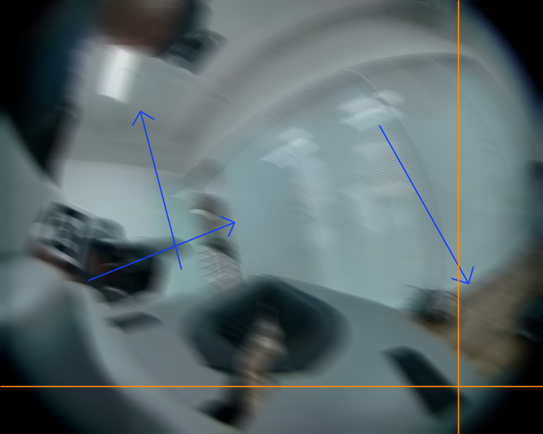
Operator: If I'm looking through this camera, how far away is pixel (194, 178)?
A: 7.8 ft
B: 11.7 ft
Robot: A
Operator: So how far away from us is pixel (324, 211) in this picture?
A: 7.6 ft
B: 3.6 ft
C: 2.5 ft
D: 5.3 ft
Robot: B
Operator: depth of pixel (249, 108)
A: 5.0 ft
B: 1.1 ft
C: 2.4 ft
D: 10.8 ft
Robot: A
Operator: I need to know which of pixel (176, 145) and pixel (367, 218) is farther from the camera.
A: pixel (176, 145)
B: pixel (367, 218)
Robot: A
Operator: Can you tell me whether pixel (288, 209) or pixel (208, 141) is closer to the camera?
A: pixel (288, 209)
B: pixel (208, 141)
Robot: A
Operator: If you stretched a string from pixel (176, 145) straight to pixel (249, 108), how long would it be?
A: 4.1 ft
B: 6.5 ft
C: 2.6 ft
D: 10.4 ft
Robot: B
